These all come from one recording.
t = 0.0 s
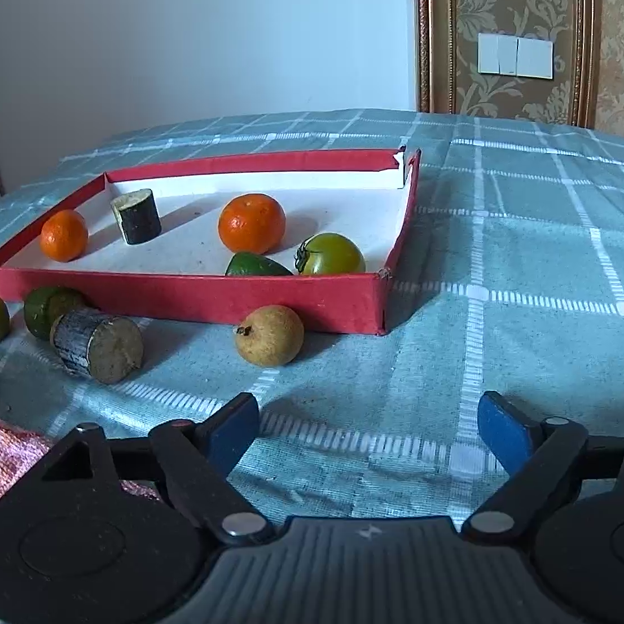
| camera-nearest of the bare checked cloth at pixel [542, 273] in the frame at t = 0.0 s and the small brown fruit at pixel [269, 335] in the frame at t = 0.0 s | the small brown fruit |
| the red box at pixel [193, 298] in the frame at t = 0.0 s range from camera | 19.8 cm |
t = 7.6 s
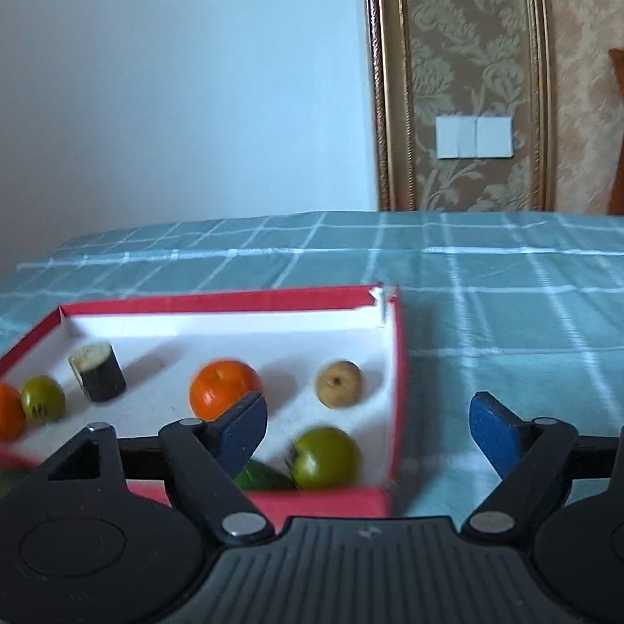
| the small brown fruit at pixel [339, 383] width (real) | 2.8 cm |
